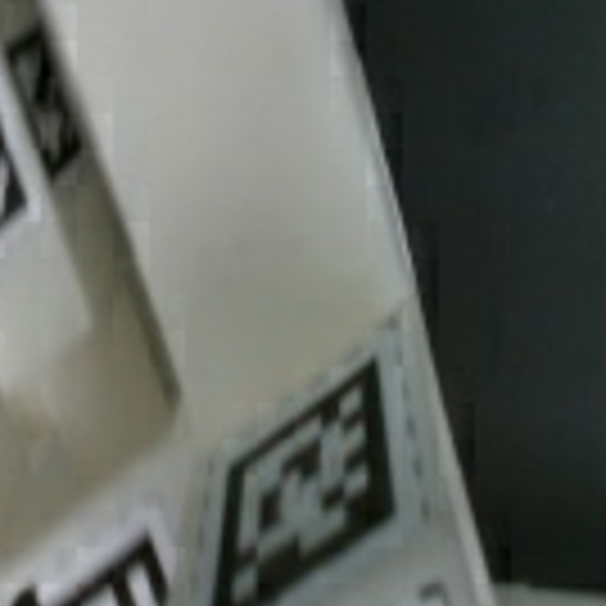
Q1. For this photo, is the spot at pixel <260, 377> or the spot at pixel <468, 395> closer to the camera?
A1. spot at pixel <260, 377>

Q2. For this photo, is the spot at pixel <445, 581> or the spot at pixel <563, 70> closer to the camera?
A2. spot at pixel <445, 581>

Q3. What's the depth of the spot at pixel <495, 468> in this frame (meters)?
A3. 0.203

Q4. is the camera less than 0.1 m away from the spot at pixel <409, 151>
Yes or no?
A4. no

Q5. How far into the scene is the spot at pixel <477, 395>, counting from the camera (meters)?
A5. 0.199

